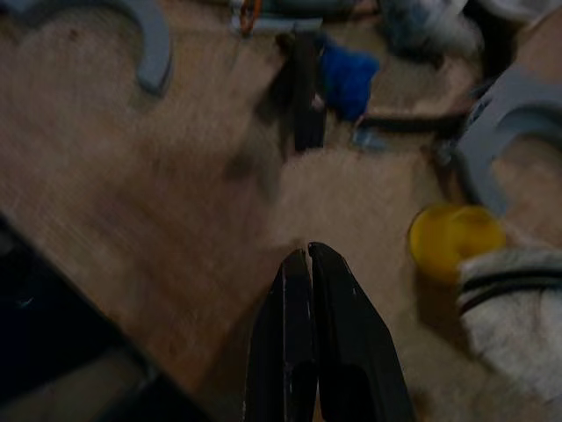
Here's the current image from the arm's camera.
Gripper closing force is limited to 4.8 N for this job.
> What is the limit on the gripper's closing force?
4.8 N
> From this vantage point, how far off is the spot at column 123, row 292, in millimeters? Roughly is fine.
Close to 114mm.
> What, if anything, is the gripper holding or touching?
The gripper doesn't appear to be holding anything.
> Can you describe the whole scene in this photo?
A dim, blurry view looks down on a worn brownish surface with assorted items scattered mostly along the top and right side. Dark gripper fingers reach in from the bottom, and a dark area fills the lower left corner.
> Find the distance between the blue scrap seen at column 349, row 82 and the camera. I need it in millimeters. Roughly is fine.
That's 111mm.
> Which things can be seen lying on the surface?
There are two grey curved pieces, a round yellow object, a crumpled blue item, a dark bar-like piece, a whitish item with a dark band, and some other unclear clutter.
